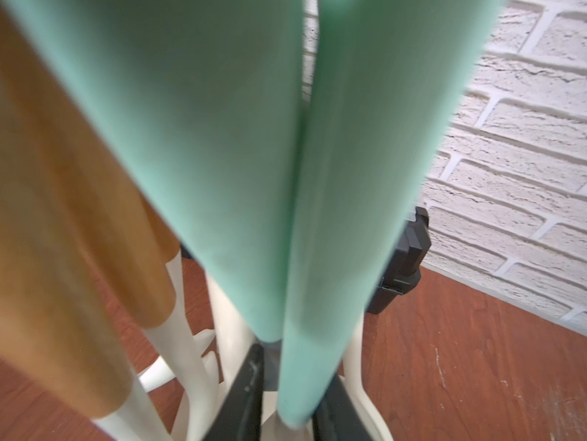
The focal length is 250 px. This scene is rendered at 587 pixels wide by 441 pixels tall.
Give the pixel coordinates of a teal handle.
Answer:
(314, 306)

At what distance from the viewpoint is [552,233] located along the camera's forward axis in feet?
1.32

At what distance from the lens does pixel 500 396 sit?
36.8 centimetres

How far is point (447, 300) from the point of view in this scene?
471mm

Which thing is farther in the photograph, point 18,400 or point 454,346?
point 454,346

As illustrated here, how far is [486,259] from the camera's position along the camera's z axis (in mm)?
469

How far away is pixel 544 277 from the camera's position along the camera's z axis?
1.463ft

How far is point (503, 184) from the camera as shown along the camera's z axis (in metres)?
0.39

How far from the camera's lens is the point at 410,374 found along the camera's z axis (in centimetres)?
37.0

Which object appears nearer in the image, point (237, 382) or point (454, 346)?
point (237, 382)

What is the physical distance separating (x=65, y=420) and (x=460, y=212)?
0.62 metres

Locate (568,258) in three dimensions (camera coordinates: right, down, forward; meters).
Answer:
(0.449, 0.058, 0.415)

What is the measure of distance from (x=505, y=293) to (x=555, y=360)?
11.0 centimetres

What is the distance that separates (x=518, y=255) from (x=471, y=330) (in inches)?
5.79

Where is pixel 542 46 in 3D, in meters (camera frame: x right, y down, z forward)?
(0.287, -0.187, 0.289)

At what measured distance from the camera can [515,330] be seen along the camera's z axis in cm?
45.0

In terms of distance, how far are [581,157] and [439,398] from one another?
1.170 feet

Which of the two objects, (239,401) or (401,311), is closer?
(239,401)
